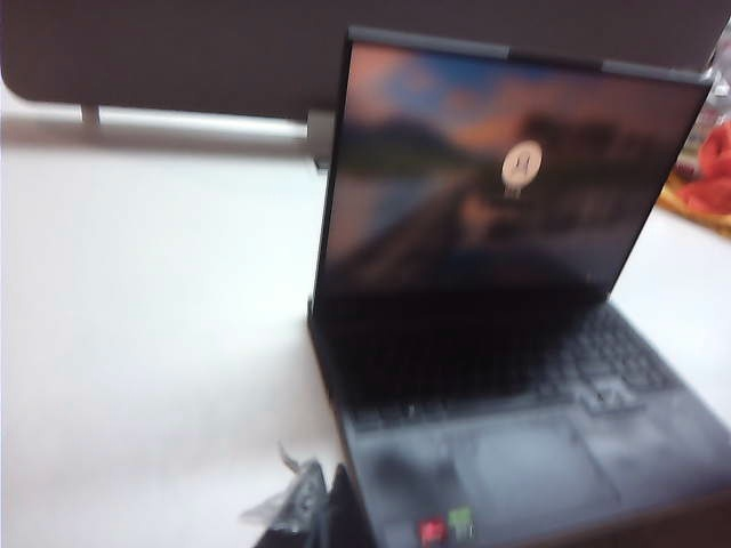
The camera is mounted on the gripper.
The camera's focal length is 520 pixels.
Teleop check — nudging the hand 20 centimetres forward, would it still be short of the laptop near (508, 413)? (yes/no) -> Yes
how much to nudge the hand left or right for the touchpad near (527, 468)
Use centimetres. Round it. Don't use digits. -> Twelve centimetres to the right
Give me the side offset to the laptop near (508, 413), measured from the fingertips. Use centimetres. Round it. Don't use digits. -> Twelve centimetres to the right
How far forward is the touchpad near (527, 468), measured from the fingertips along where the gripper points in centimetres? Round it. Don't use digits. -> Twenty-two centimetres
